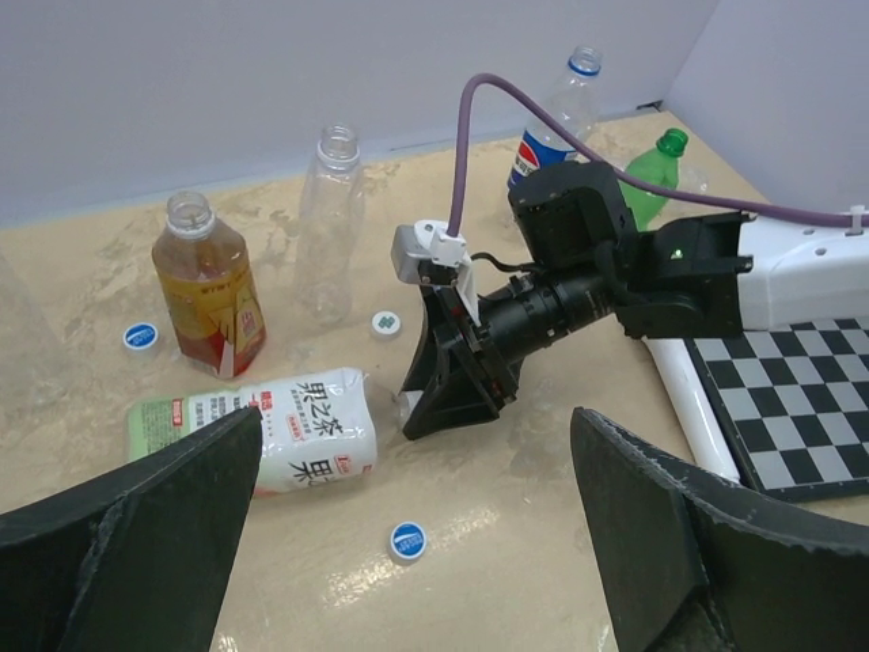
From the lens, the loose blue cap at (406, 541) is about 0.416 m away.
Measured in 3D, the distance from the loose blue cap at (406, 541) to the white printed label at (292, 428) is 0.128 m.
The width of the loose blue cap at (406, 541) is 0.029 m.
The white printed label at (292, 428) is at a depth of 0.389 m.
